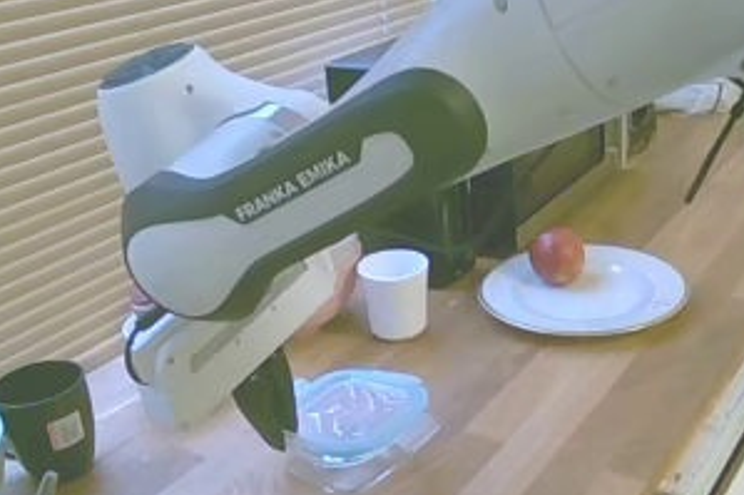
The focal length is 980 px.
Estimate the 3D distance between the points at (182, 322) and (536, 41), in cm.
37.0
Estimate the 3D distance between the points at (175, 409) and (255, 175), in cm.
26.3
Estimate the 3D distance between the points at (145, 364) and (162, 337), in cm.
2.3
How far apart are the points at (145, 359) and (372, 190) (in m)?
0.282
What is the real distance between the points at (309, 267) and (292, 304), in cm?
3.5
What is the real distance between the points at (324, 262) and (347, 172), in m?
0.326
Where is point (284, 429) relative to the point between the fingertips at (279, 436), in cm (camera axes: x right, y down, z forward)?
0.6, -0.8, -0.9
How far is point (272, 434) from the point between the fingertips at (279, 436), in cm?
1.9
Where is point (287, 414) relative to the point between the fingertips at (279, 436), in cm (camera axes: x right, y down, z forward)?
0.9, -2.1, -1.6
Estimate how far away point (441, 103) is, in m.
0.472
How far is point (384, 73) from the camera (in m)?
0.490
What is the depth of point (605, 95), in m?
0.479
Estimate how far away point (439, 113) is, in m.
0.474
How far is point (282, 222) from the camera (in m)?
0.533
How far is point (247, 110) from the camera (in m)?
0.628
